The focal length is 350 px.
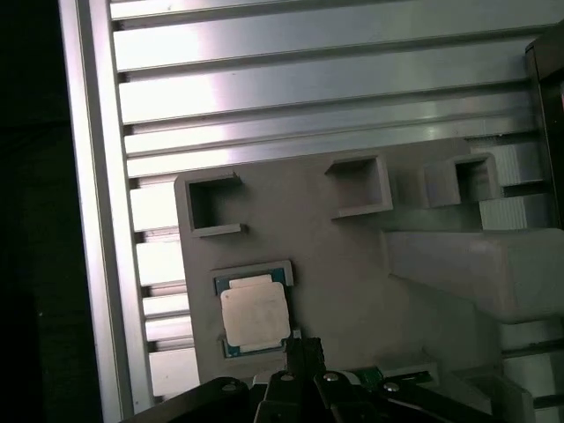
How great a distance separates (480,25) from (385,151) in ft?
0.41

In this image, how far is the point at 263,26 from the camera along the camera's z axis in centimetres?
26.0

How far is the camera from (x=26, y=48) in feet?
3.43

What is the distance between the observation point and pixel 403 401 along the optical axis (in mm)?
101

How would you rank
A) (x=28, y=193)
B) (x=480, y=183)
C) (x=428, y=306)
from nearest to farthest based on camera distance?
(x=480, y=183) < (x=428, y=306) < (x=28, y=193)

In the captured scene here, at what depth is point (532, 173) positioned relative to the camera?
261 millimetres

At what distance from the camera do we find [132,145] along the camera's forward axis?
256 millimetres

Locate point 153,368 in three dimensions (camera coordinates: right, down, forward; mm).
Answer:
(-92, 110, 250)

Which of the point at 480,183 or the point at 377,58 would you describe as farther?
the point at 377,58

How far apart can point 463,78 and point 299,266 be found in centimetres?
18.8

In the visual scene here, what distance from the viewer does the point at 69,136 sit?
3.447ft

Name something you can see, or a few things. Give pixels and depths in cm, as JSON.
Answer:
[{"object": "grey fixture", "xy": [352, 256], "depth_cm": 25.1}, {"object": "cpu", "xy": [254, 315], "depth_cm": 23.2}]

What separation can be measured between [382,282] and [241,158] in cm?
13.6

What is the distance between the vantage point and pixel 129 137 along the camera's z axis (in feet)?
0.84

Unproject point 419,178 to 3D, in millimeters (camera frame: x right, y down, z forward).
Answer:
(100, -28, 253)

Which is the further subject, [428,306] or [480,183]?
[428,306]

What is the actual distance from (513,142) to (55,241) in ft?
3.88

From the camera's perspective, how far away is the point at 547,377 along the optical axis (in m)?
0.26
